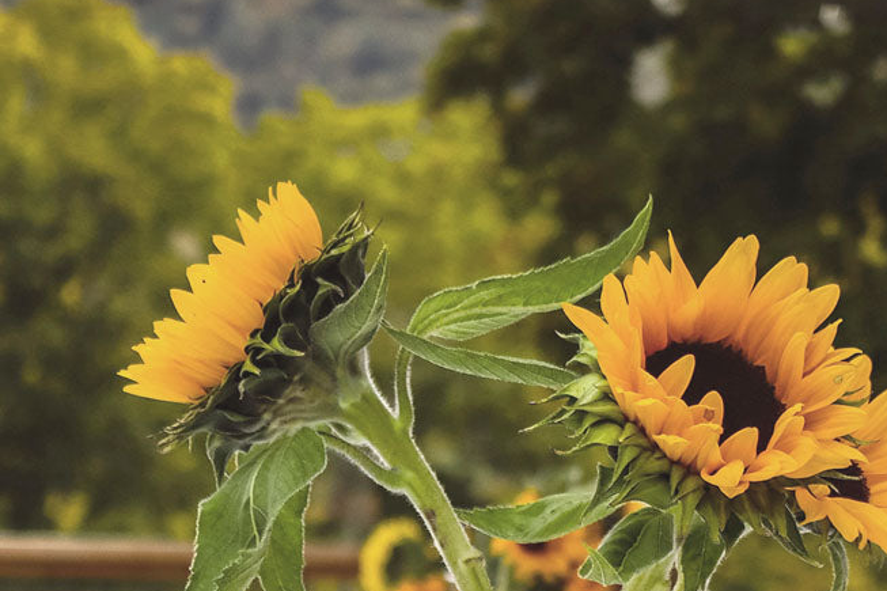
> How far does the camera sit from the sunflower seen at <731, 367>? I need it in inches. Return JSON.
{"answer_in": 39.7}
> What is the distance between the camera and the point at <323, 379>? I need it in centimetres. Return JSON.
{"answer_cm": 101.9}
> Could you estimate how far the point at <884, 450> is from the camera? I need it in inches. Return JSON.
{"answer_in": 39.8}
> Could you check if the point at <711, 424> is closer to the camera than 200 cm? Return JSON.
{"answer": true}
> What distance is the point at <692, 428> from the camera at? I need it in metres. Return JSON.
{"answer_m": 0.970}
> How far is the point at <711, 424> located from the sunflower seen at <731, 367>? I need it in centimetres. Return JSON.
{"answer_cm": 4.6}
